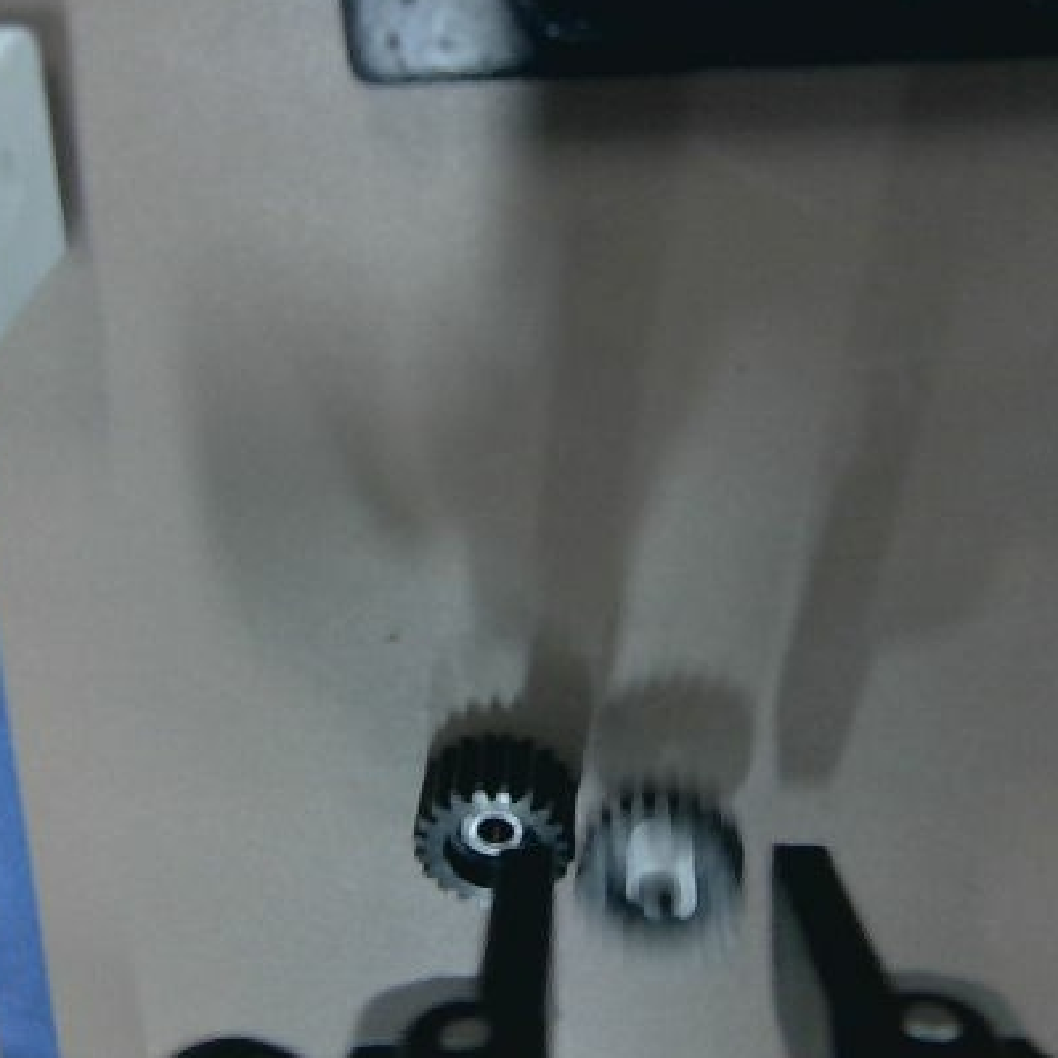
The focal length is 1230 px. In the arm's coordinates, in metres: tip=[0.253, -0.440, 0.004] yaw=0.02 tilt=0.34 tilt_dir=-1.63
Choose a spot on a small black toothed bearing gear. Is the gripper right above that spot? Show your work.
Small black toothed bearing gear: pixel (497, 794)
Spot straight below the gripper: (659, 863)
Error right in the picture ≈ -0.021 m
Error up in the picture ≈ 0.015 m
Picture right, in the arm's axes = (cos(yaw), sin(yaw)) = (cos(0.02), sin(0.02)) = (1.000, 0.020)
Picture up, in the arm's axes = (-sin(yaw), cos(yaw)) = (-0.020, 1.000)
Move = error right × picture right + error up × picture up = -0.021 × (1.000, 0.020) + 0.015 × (-0.020, 1.000) = (-0.021, 0.015) m
New position = tip + move = (0.253, -0.440) + (-0.021, 0.015) = (0.232, -0.425) m
Distance to move = √((-0.021)² + 0.015²) = 0.026 m
Lined up (within 0.02 m)? 0.026 ≥ 0.02, so no
